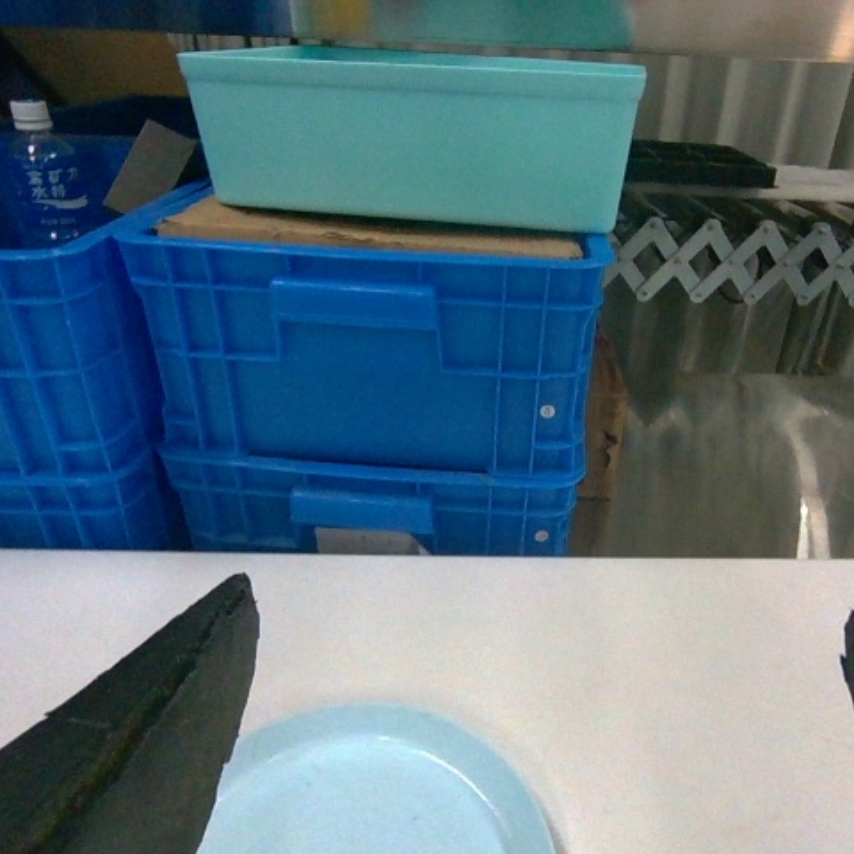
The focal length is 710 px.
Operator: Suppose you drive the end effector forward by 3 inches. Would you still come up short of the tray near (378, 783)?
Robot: yes
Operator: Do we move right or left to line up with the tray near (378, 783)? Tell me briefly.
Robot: The tray near (378, 783) is positioned to the gripper's left.
